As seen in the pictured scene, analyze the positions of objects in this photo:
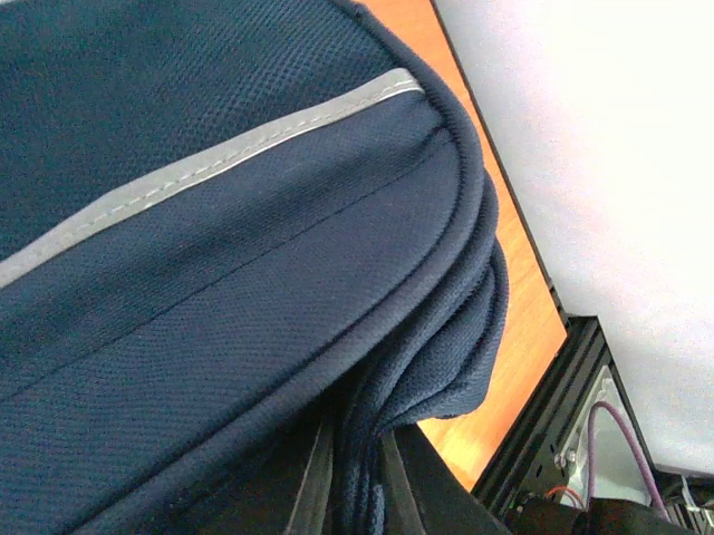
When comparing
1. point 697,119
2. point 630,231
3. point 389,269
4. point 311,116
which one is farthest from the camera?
point 630,231

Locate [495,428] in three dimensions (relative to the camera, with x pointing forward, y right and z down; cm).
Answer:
(43.2, 14.3, 15.8)

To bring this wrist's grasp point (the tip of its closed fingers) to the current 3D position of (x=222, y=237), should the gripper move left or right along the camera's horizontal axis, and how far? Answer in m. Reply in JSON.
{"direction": "left", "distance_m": 0.029}

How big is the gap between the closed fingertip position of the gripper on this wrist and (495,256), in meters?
0.049

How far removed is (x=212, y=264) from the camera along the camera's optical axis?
9.5 cm

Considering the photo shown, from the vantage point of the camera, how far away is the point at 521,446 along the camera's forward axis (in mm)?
451

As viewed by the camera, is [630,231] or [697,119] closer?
[697,119]

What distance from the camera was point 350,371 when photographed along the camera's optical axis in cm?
8.2

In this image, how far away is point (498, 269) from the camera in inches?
3.91

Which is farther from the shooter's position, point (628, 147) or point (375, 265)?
point (628, 147)

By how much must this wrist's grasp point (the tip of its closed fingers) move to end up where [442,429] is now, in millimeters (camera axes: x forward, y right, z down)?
(290, 79, 107)

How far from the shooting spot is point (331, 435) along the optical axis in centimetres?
8.1

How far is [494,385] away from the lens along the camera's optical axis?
441 mm

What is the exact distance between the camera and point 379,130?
107 millimetres

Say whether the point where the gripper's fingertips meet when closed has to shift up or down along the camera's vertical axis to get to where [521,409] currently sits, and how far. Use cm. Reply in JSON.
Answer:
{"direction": "down", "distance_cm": 11.6}

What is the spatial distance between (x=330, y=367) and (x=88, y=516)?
4.8 cm

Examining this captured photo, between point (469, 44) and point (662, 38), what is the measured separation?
211mm

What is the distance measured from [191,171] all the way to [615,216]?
57.6 centimetres

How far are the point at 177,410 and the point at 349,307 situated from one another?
0.036m

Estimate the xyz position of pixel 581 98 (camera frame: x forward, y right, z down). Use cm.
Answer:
(50.6, 26.8, -20.1)

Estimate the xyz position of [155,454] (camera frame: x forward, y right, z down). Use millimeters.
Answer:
(75, -34, 32)

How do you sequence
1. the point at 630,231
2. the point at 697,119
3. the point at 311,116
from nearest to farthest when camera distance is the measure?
the point at 311,116 < the point at 697,119 < the point at 630,231

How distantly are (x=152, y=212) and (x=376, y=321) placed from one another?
55 mm

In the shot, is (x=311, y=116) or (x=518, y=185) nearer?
(x=311, y=116)

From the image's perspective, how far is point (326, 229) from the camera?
0.326ft

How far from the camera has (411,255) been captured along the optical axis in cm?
8.8

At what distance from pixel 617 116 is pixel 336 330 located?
0.545 metres
